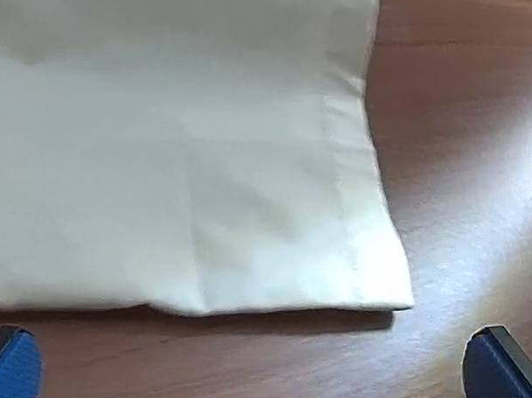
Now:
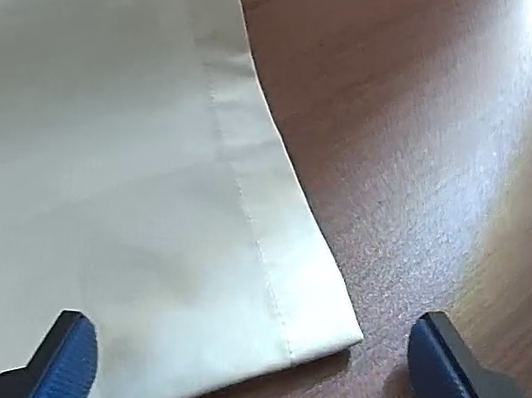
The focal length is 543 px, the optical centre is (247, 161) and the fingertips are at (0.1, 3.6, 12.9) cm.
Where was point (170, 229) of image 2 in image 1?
[276, 184]
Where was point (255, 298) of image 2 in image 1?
[341, 253]
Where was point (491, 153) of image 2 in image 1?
[518, 217]
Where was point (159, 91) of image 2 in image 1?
[282, 80]
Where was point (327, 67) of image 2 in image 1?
[413, 113]
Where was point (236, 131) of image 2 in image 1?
[339, 132]
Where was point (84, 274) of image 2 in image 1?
[187, 197]
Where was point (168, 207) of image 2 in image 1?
[275, 167]
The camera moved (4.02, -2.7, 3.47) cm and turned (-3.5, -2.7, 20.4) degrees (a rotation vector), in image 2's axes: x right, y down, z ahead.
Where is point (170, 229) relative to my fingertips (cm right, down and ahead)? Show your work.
Match in image 1: (276, 184)
Lens distortion: small
Corrected for the turn = (276, 184) rotated by (3.5, 2.7, -20.4) degrees = (302, 135)
Disparity in x = 302 - 170 = 132 px
Pixels from centre = 302 - 247 = 55 px
Depth = (focal length * move right - pixels from centre * move ahead) / disparity = (543 * 4.02 - 55 * 3.47) / 132 = (2182.86 - 190.85) / 132 = 1992.01 / 132 = 15.1 cm
Right of the camera = (x - centre x) * depth / focal length = (170 - 247) * 15.1 / 543 = -2.1 cm
Down from the camera = (y - centre y) * depth / focal length = (229 - 161) * 15.1 / 543 = 1.9 cm
From the fingertips = (right, down, depth) - fingertips = (-2.1, 1.9, 15.1) - (0.1, 3.6, 12.9) = (-2.2, -1.7, 2.2) cm
Between the fingers? no
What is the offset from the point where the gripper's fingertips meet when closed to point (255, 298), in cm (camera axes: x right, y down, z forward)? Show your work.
Match in image 1: (341, 253)
Lens distortion: small
Corrected for the turn = (341, 253) rotated by (3.5, 2.7, -20.4) degrees = (387, 178)
Disparity in x = 387 - 255 = 132 px
Pixels from centre = 387 - 247 = 140 px
Depth = (focal length * move right - pixels from centre * move ahead) / disparity = (543 * 4.02 - 140 * 3.47) / 132 = (2182.86 - 485.8) / 132 = 1697.06 / 132 = 12.9 cm
Right of the camera = (x - centre x) * depth / focal length = (255 - 247) * 12.9 / 543 = 0.2 cm
Down from the camera = (y - centre y) * depth / focal length = (298 - 161) * 12.9 / 543 = 3.3 cm
From the fingertips = (right, down, depth) - fingertips = (0.2, 3.3, 12.9) - (0.1, 3.6, 12.9) = (0.1, -0.3, 0.0) cm
Between the fingers? yes
